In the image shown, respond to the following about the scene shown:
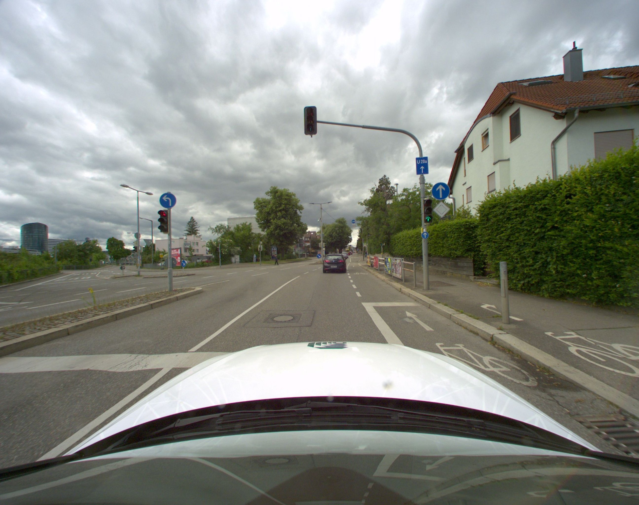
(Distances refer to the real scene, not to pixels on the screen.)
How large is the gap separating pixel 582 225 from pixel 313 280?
10.4m

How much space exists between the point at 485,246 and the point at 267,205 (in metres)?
43.5

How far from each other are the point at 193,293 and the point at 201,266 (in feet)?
98.9

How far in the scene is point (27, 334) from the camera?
14.1ft

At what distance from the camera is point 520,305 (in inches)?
223

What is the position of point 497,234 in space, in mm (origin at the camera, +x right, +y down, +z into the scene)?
(5399, -520, 7426)

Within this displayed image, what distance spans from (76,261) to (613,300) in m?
84.6

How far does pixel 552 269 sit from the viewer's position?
19.2 ft

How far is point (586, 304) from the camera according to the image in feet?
17.5

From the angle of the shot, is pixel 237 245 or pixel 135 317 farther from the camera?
pixel 237 245

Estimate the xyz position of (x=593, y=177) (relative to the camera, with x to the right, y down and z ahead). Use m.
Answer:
(5.47, -1.48, 4.86)

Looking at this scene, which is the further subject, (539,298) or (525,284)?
(525,284)

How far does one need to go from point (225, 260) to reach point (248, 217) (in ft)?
99.4

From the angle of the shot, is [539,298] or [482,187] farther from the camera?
[482,187]

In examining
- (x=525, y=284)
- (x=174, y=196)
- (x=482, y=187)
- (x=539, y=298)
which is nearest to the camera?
(x=539, y=298)

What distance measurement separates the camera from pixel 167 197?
904 cm

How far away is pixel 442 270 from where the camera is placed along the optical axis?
1274 centimetres

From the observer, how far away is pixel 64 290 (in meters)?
13.3

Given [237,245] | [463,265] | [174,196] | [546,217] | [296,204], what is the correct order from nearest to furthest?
[546,217]
[174,196]
[463,265]
[237,245]
[296,204]

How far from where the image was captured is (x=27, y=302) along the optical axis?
9620 millimetres

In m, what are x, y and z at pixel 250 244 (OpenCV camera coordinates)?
(-15.23, -1.39, 49.36)

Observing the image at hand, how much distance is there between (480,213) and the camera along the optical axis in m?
8.14

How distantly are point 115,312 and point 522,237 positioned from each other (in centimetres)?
1074
